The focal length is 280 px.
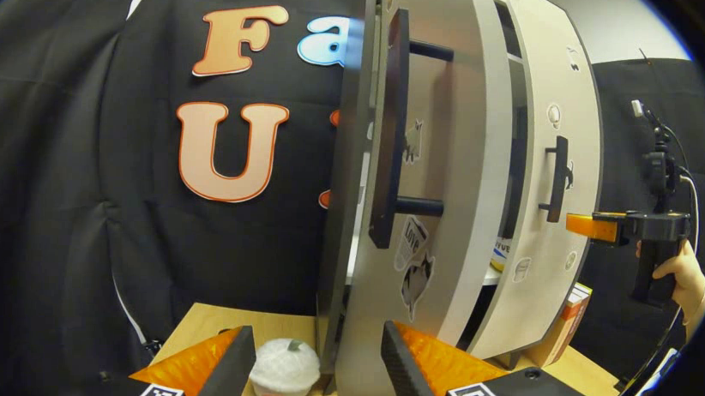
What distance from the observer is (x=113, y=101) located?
531 millimetres

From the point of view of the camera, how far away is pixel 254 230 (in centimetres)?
72.9

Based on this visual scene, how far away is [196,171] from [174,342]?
53.6 cm

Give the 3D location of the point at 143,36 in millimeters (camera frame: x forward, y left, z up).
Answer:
(530, 638, 601)

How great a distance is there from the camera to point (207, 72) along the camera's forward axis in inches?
24.66

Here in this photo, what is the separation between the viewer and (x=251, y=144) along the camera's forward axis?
0.681 m

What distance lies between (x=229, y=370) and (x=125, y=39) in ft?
3.399

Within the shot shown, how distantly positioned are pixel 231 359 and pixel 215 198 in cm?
67.8

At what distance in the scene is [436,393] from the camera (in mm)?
72

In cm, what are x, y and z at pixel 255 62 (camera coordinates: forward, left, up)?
(65.3, 26.2, 44.1)

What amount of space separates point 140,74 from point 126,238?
0.571 metres

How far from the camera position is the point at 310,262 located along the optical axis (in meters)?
0.783

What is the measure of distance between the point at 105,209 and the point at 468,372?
0.872 metres

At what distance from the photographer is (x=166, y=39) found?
0.566 meters

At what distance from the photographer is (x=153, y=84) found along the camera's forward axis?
585 millimetres

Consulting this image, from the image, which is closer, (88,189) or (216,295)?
(88,189)

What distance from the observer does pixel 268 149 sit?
69.3 centimetres

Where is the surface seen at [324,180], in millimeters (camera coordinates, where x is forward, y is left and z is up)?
(745, 76, 55)

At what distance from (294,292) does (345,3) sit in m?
1.095
